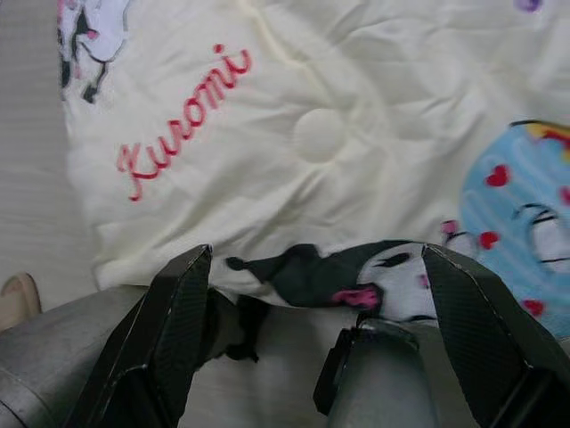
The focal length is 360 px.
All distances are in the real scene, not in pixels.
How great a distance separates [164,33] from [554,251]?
0.246 m

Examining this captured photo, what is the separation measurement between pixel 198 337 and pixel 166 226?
149 millimetres

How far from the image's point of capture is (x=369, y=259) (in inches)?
8.07

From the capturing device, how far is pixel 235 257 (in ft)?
0.751

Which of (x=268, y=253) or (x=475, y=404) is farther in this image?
(x=268, y=253)

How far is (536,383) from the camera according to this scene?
66 mm

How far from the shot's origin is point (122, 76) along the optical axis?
237 millimetres

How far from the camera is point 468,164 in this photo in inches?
6.94

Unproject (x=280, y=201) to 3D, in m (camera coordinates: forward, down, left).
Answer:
(0.206, -0.005, 0.003)

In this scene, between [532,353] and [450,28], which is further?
[450,28]

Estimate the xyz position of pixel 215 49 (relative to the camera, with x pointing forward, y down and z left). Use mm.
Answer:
(209, -93, 41)

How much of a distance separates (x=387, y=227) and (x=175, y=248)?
0.438 ft

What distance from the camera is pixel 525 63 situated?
0.165 meters

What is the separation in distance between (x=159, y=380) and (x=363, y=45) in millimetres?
180

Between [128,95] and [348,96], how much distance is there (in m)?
0.142

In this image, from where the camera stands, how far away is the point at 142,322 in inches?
2.96

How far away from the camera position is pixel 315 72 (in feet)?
0.650

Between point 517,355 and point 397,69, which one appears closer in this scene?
point 517,355

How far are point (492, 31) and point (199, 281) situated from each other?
172 millimetres

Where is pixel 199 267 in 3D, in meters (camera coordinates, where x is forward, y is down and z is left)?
(0.102, 0.017, 0.024)

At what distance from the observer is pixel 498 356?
0.074m
